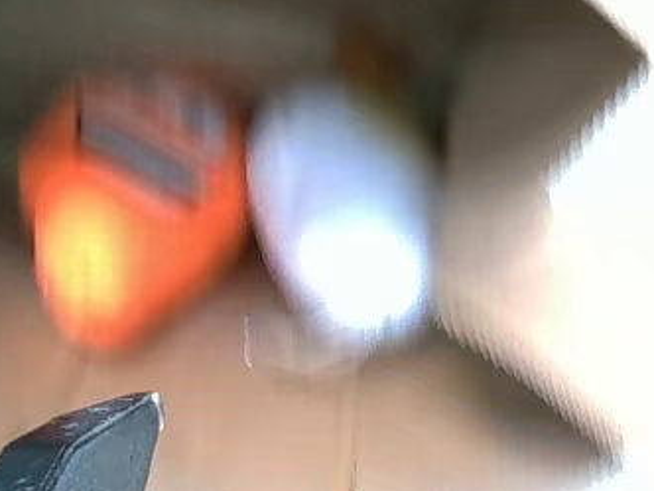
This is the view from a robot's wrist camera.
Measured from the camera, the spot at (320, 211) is 19.9cm away.
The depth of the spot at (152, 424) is 9.9cm.
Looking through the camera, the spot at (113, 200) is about 19.5cm away.
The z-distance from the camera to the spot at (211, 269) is 21.7cm.
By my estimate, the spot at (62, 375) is 19.2cm from the camera.
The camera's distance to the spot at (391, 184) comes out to 20.3cm.
